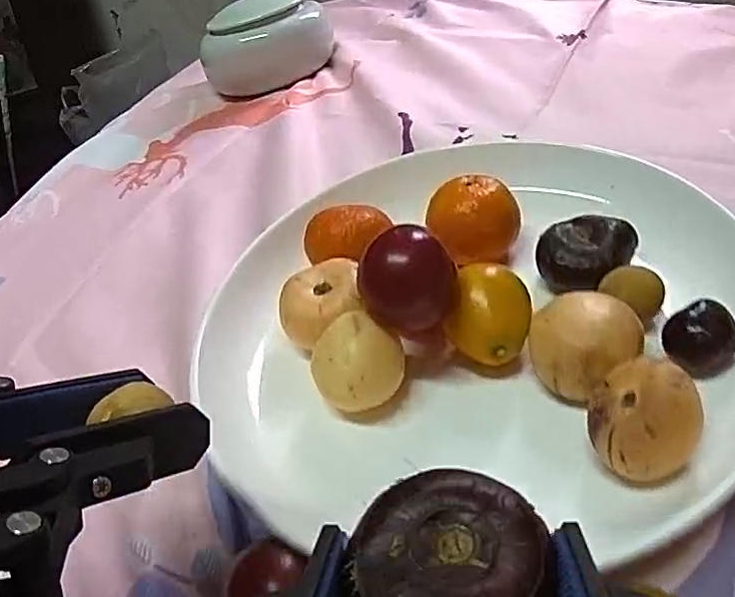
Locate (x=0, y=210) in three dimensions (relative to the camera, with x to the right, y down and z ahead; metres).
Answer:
(-1.177, -0.315, 1.710)

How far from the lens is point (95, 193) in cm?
51.3

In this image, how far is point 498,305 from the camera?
24.0 cm

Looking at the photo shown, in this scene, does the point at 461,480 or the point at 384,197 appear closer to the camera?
the point at 461,480

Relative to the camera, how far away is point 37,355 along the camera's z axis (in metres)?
0.36

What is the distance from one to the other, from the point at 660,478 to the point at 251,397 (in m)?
0.17

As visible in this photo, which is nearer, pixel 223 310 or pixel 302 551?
pixel 302 551

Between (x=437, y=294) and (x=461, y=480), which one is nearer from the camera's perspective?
(x=461, y=480)

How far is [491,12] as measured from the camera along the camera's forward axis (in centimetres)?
62.1

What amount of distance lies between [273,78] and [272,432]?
16.83 inches

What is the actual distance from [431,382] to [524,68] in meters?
0.35

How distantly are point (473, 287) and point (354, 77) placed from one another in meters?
0.37

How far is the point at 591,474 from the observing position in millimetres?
207

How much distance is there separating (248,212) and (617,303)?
0.26 m

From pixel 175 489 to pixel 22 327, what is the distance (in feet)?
0.71

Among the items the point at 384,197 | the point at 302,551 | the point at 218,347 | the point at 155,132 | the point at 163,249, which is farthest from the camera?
the point at 155,132

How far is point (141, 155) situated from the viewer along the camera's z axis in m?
0.55

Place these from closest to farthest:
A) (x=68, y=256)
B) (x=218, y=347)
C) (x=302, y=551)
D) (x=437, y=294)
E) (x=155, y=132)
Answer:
1. (x=302, y=551)
2. (x=437, y=294)
3. (x=218, y=347)
4. (x=68, y=256)
5. (x=155, y=132)

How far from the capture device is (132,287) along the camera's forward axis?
0.38m

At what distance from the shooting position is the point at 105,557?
23.5cm

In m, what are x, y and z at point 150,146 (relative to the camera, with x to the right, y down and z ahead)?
(-0.213, -0.151, 0.565)

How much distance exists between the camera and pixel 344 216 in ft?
1.00

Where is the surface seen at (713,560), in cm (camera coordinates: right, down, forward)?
(11.7, 8.8, 17.3)
